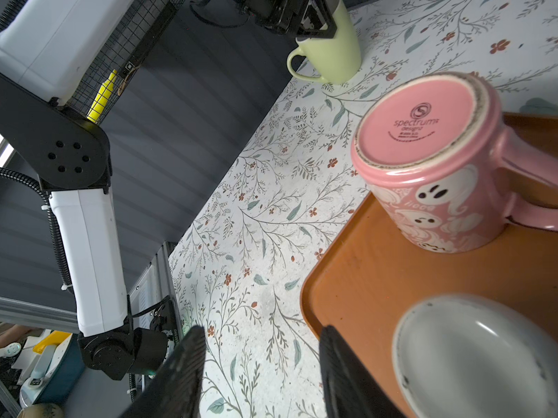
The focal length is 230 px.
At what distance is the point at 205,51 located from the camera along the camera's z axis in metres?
0.533

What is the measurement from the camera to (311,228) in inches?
13.11

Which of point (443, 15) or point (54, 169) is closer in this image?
point (54, 169)

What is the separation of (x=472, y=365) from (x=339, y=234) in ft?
0.593

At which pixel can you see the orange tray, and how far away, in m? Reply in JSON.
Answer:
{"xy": [374, 275], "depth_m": 0.250}

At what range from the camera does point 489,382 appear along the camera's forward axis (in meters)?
0.102

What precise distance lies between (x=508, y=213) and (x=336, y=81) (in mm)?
338

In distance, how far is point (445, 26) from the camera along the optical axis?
338 mm

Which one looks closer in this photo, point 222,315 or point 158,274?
point 222,315

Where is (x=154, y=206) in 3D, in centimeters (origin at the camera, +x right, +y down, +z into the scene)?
(-33.5, -0.7, 60.7)

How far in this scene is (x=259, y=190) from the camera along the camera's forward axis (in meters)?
0.456

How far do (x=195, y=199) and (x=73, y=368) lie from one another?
51.8 centimetres

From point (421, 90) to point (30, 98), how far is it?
32.8 centimetres

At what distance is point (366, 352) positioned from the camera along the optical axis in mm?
225

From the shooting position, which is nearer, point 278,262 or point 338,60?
point 278,262

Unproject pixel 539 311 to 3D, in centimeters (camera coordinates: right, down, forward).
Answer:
(17.5, 6.5, 17.3)

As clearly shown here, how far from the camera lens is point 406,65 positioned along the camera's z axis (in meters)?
0.352

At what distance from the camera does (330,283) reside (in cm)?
27.7
